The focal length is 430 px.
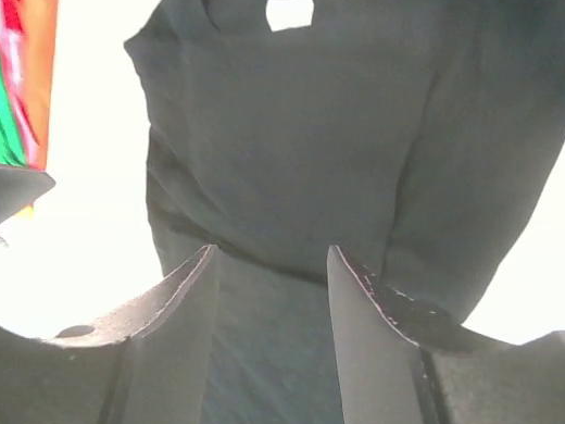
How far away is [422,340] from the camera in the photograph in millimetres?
70

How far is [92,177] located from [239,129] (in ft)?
0.744

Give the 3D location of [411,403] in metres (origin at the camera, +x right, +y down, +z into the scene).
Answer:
(0.018, 0.026, 0.059)

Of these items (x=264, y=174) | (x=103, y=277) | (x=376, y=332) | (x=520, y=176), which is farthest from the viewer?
(x=103, y=277)

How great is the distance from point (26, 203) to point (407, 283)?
27.4 cm

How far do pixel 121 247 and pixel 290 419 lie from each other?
0.244 m

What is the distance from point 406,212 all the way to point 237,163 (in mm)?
131

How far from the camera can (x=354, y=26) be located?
27.7cm

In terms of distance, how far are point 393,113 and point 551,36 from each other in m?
0.090

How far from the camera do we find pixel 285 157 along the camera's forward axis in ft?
1.011

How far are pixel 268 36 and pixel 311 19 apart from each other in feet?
0.111

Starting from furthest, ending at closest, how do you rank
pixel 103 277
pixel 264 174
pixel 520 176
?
pixel 103 277 → pixel 264 174 → pixel 520 176

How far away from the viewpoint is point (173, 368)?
0.085 meters

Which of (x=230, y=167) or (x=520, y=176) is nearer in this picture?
(x=520, y=176)

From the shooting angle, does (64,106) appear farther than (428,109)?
Yes

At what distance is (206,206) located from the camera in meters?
0.344

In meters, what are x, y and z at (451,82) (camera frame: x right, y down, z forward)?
(0.100, -0.076, 0.250)

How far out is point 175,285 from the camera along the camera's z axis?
0.104 metres

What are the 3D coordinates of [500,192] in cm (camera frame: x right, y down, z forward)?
(12.4, -1.1, 24.3)

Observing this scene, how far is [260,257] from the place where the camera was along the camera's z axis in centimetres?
32.8

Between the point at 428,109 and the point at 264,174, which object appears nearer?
the point at 428,109

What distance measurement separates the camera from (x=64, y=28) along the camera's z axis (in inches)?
18.25

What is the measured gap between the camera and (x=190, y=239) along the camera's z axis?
13.90 inches
